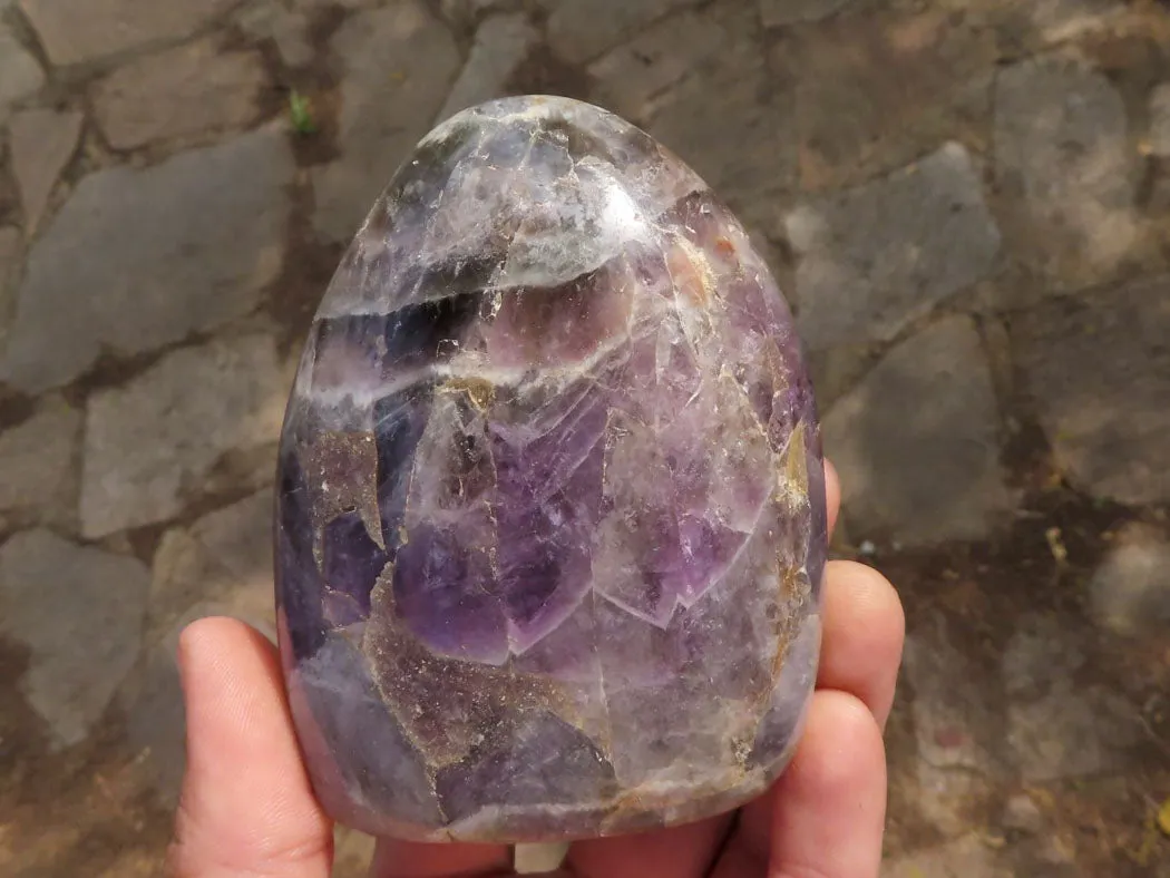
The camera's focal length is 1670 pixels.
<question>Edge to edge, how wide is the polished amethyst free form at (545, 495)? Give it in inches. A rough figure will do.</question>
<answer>Close to 3 in.</answer>
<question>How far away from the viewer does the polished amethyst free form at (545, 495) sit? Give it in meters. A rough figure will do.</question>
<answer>Depth: 0.23 m.</answer>
